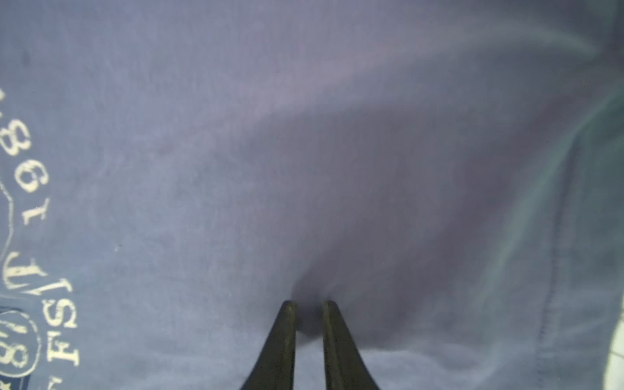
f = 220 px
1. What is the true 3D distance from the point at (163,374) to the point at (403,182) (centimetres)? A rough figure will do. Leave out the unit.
14
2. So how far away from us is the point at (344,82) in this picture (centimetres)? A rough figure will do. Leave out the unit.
9
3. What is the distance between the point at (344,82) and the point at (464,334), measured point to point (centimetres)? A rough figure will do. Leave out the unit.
12
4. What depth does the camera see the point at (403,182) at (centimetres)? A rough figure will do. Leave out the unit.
9
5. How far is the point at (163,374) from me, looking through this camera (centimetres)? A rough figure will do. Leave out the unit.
11
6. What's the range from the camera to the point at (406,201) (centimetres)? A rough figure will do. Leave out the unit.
9
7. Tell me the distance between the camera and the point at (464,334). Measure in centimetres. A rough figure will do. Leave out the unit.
10
